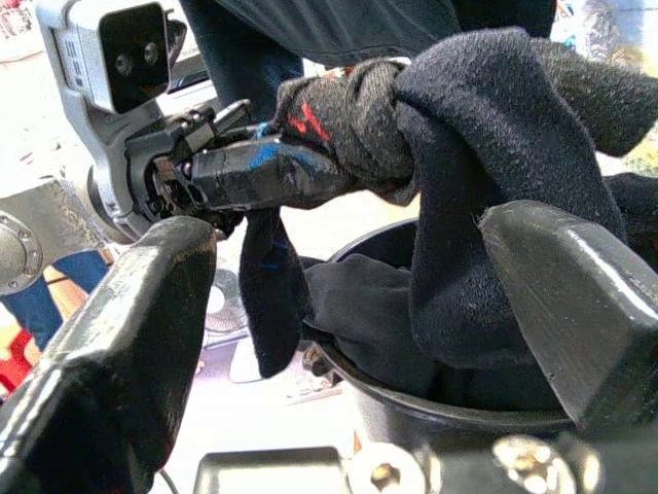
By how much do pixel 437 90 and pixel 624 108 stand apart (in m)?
0.05

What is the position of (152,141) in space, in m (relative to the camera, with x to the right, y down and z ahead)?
(-0.074, -0.043, 0.176)

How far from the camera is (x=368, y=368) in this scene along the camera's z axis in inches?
10.44

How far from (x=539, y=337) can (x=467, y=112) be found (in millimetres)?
61

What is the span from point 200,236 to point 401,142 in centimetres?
7.2

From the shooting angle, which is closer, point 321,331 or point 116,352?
point 116,352

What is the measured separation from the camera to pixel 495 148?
0.11m

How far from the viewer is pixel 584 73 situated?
0.389 feet

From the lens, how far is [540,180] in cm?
11.2

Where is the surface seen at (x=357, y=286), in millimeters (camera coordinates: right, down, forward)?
(19, 30, 289)

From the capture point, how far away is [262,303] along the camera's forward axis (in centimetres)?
21.8

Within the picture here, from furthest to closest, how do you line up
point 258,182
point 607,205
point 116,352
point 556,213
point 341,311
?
point 341,311 > point 258,182 > point 607,205 > point 556,213 > point 116,352

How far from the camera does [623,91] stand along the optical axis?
117 mm

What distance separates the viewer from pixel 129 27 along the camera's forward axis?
15.6 centimetres

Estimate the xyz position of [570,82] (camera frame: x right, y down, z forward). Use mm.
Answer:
(69, -46, 118)

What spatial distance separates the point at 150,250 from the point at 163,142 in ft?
0.38

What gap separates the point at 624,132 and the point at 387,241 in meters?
0.31

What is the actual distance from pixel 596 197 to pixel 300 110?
94 mm

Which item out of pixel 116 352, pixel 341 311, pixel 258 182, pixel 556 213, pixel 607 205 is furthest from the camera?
pixel 341 311

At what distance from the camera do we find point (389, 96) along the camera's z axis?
0.13 meters

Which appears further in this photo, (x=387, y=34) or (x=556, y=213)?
(x=387, y=34)

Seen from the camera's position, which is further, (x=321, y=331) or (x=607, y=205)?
(x=321, y=331)

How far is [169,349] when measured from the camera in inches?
2.69
